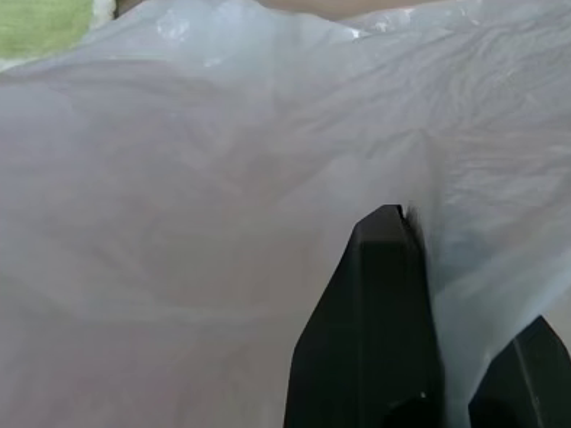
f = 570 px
Measured from the camera, the point at x=348, y=106 is 17.9cm away.
Relative to the camera, the point at x=213, y=25 sits at a depth of 21.1cm.
The distance separating the point at x=412, y=256 and the point at x=348, y=106 is roughly 11.6cm.
The point at x=238, y=31 lies at a distance from the point at x=115, y=41 of about 4.8cm.
The z-distance from the camera to the point at x=238, y=31 is 20.9cm.
The distance separating the point at x=273, y=18 and the point at x=431, y=39 is roughly 6.2cm.
